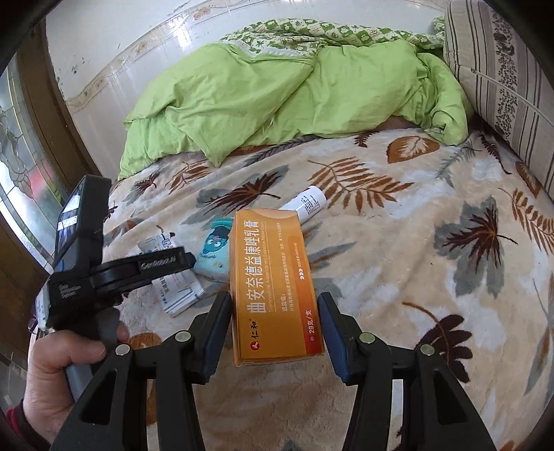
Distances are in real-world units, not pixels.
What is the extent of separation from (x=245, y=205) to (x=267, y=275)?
0.673ft

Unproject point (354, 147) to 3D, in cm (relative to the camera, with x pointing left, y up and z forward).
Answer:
(-15.8, 17.7, 36.4)

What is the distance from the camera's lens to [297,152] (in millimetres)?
389

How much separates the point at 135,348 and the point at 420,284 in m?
0.296

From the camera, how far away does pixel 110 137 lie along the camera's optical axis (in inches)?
30.73

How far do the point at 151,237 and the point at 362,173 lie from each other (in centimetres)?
35.0

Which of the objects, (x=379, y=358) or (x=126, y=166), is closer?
(x=379, y=358)

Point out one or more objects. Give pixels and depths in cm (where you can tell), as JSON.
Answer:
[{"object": "orange medicine box", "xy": [274, 284], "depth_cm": 11.7}, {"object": "bottle", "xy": [308, 203], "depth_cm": 23.2}, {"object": "packet", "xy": [213, 250], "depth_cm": 22.6}, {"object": "wood-framed window", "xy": [21, 167]}, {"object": "leaf-print blanket", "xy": [433, 278], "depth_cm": 15.6}, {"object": "crumpled green duvet", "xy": [294, 94], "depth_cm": 40.7}]

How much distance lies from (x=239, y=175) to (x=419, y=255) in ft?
1.037

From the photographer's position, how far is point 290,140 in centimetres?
44.3

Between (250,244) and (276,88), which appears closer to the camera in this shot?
(250,244)

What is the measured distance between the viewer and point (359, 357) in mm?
67

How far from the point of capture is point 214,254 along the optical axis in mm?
223

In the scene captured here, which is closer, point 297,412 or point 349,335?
point 349,335

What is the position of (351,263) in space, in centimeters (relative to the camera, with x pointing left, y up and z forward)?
(-7.5, -2.3, 19.4)

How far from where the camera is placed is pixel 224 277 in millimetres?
210

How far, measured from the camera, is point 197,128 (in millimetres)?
412

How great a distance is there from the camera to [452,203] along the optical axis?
0.195 meters
